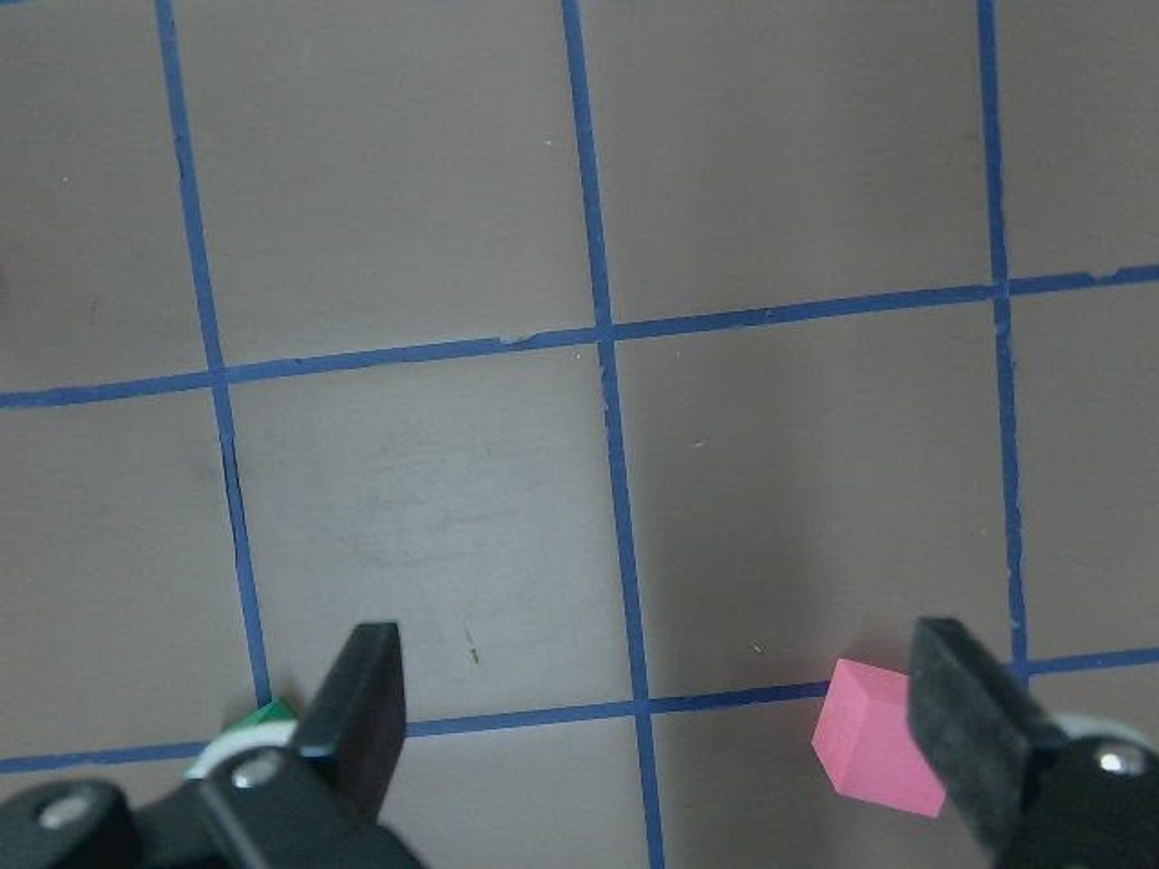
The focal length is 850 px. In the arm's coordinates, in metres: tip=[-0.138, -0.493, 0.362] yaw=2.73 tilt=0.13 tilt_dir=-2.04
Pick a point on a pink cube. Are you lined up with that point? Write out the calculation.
Pink cube: at (866, 750)
Going straight down, the gripper lands at: (622, 447)
Gap right in the picture ≈ 0.133 m
Gap up in the picture ≈ -0.165 m
Picture right, in the arm's axes = (cos(yaw), sin(yaw)) = (cos(2.73), sin(2.73)) = (-0.916, 0.400)
Picture up, in the arm's axes = (-sin(yaw), cos(yaw)) = (-0.400, -0.916)
Move = gap right × picture right + gap up × picture up = 0.133 × (-0.916, 0.400) + (-0.165) × (-0.400, -0.916) = (-0.056, 0.204) m
New position = tip + move = (-0.138, -0.493) + (-0.056, 0.204) = (-0.194, -0.289) m
Distance to move = √((-0.056)² + 0.204²) = 0.212 m
Lined up (within 0.02 m)? 0.212 ≥ 0.02, so no
